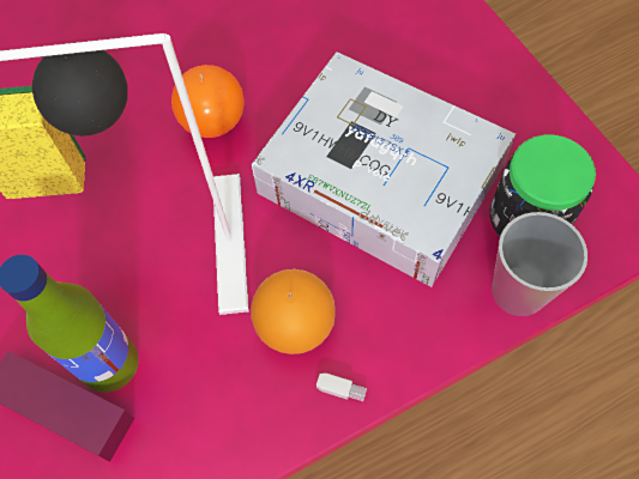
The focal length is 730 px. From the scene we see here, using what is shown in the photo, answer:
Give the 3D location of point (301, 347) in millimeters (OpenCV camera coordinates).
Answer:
(-17, 101, 684)

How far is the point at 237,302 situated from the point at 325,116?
0.216 metres

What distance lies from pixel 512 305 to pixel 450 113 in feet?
0.693

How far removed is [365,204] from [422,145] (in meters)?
0.091

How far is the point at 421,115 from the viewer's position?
0.771m

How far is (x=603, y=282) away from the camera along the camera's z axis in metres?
0.753

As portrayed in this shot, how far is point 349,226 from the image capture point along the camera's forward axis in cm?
74.4

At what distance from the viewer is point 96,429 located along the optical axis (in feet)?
2.179

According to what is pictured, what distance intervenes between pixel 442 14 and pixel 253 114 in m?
0.273

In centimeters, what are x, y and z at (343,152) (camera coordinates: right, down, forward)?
(2.5, -9.0, 75.4)

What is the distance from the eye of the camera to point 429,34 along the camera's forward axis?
898mm

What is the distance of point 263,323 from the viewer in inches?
26.72

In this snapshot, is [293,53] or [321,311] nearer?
[321,311]

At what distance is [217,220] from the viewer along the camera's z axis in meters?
0.781

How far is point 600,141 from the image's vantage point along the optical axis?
32.48 inches
